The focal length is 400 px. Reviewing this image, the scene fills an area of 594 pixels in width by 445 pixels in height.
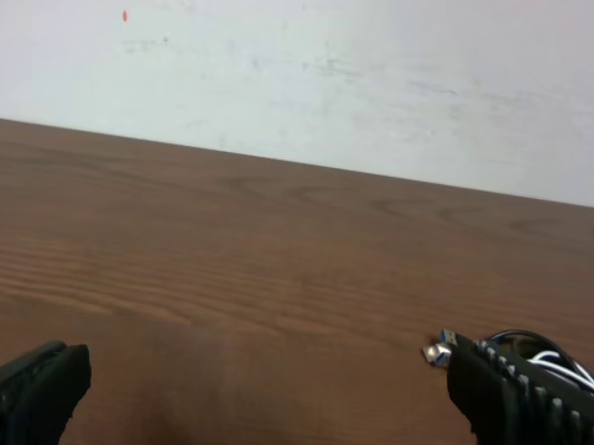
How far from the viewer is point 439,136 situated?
2.020 feet

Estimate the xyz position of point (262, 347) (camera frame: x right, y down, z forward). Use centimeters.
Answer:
(-2.7, 9.7, 30.9)

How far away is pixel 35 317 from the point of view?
28.9 centimetres

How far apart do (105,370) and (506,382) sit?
0.861 feet

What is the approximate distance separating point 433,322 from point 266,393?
0.175 meters

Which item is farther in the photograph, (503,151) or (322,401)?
(503,151)

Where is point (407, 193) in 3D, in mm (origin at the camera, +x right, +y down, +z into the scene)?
(160, -42, 596)

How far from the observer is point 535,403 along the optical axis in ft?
0.230

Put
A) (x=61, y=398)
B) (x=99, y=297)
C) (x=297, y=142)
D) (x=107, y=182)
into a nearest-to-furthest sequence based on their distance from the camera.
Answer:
(x=61, y=398), (x=99, y=297), (x=107, y=182), (x=297, y=142)

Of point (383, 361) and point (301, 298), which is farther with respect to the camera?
point (301, 298)

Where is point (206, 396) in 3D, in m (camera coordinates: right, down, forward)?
(-0.061, 0.116, 0.265)

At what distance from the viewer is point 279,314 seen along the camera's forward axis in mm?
342

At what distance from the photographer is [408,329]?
356 millimetres

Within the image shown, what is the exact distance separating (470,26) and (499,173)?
0.233 meters

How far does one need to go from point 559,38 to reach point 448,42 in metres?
0.148

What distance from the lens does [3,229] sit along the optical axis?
36.4 cm

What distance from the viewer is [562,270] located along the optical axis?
0.494 meters

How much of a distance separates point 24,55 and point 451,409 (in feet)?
2.136

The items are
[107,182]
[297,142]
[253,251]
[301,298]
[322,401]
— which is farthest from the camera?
[297,142]

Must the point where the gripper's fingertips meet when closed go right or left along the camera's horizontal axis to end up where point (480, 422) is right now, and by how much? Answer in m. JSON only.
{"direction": "right", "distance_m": 0.045}

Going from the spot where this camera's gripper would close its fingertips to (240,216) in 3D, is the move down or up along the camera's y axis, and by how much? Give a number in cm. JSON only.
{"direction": "up", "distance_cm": 4.0}

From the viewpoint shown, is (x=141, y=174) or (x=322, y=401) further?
(x=141, y=174)

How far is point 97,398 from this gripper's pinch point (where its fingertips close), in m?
0.209

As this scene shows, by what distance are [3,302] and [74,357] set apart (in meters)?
0.278

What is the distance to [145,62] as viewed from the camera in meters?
0.539

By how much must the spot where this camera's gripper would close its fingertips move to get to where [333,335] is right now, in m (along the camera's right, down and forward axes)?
(0.036, 0.059, 0.238)

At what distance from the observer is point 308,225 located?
472 millimetres
